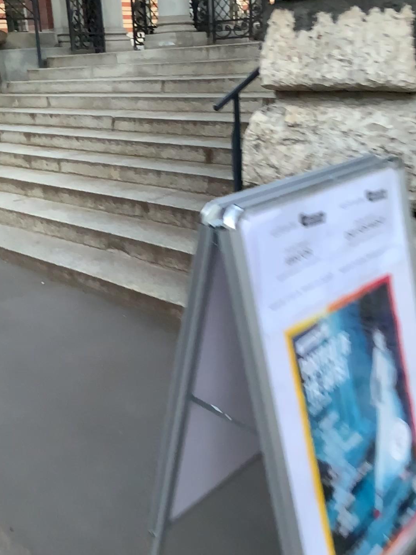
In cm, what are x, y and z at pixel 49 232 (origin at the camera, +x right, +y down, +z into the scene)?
(-113, -32, 445)

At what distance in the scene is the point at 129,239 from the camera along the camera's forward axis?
3957 millimetres

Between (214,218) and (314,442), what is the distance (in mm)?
529

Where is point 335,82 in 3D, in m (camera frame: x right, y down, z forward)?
(0.47, -0.72, 2.29)

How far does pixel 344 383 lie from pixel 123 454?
1.23 metres

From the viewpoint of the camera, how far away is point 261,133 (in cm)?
256

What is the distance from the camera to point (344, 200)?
1.25m

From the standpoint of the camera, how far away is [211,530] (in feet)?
6.40

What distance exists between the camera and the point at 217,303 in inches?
46.5

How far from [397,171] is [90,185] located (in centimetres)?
353

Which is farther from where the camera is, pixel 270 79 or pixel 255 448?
pixel 270 79

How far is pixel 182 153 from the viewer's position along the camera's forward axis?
4.61 metres

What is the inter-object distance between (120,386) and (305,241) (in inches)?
68.3

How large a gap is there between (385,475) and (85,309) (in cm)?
227

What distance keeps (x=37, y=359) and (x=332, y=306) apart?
2063 mm

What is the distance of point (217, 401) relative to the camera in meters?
1.35

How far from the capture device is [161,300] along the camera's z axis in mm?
3412

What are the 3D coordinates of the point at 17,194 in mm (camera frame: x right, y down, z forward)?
(-1499, -649, 4862)

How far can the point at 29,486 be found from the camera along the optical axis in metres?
2.16
